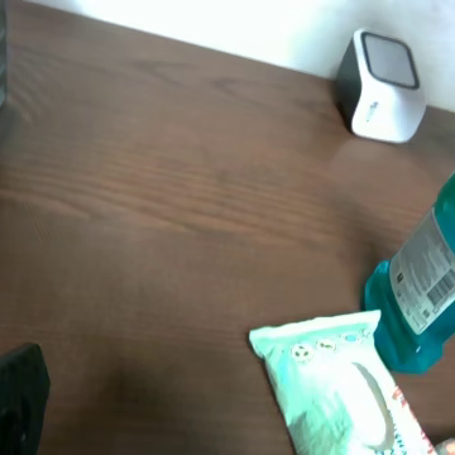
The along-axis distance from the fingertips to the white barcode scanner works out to 0.407 m.
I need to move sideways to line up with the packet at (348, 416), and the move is 0.040 m to the right.
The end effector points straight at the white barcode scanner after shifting 0.123 m to the right and 0.010 m up.
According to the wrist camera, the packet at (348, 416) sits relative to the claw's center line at 0.101 m down.
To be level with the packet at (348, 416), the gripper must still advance 0.071 m.
